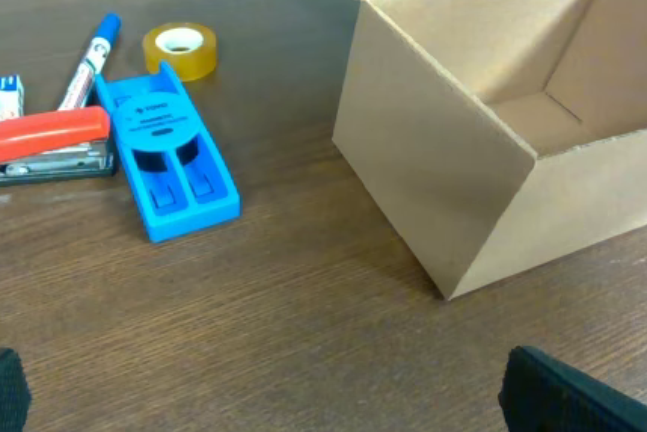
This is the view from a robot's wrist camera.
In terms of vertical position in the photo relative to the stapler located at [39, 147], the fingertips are further down.
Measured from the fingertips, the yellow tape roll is 12.9 inches away.
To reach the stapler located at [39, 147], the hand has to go left.
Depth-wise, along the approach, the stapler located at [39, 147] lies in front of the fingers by 7.3 inches.
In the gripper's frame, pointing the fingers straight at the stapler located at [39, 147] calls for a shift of 5.1 inches to the left and 0.8 inches down.
